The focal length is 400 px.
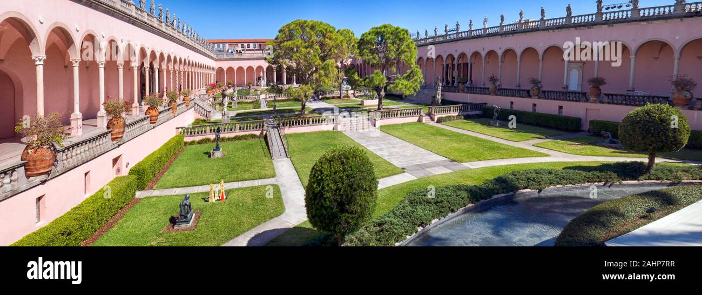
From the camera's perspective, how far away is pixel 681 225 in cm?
998

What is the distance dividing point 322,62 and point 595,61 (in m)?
23.1

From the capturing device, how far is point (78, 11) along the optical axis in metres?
17.5

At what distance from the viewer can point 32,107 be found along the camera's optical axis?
1781 centimetres

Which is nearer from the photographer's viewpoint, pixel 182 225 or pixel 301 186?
pixel 182 225

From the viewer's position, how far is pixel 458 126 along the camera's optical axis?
34.2m

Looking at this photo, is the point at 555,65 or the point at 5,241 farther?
the point at 555,65

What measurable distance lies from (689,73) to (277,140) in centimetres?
3042

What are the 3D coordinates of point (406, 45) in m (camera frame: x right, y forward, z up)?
(5.38, 38.62, 9.79)

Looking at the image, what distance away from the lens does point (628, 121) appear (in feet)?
60.3

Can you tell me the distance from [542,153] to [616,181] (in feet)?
21.9

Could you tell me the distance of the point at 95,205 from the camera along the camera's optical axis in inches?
484

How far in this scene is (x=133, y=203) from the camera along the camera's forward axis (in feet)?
51.3

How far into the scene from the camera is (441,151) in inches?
981

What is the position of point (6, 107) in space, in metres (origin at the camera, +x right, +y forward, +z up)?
(-14.77, 17.22, 1.73)

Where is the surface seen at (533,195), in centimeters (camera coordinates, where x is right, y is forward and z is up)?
(737, 1623, -193)

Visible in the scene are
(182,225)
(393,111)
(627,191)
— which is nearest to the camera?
(182,225)

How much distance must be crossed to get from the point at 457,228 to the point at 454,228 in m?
0.10

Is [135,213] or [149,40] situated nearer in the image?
[135,213]

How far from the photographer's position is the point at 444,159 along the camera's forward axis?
23.1 meters

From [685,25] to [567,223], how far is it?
23807 millimetres

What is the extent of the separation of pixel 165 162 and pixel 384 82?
22194 millimetres

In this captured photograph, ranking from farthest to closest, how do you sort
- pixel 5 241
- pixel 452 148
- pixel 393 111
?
1. pixel 393 111
2. pixel 452 148
3. pixel 5 241
